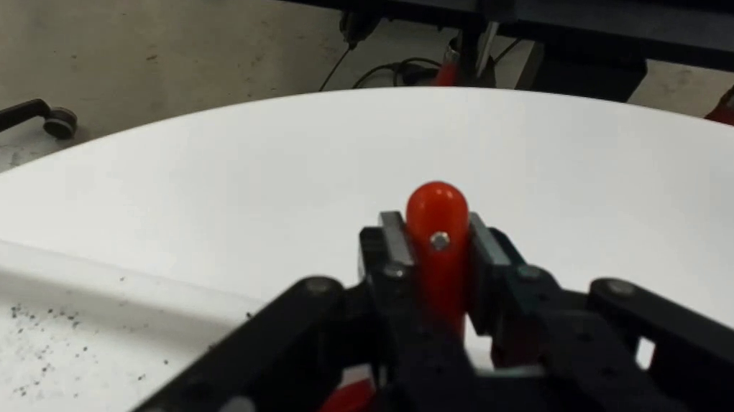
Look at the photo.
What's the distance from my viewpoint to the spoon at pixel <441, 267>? Looks like 15.6 cm.
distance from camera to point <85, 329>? Roughly 20.5 cm from the viewpoint.
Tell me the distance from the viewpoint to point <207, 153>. It's about 25.9 cm away.
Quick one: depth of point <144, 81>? It's about 121.6 cm away.
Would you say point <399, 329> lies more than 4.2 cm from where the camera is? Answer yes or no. Yes
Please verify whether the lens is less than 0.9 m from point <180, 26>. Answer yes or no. No
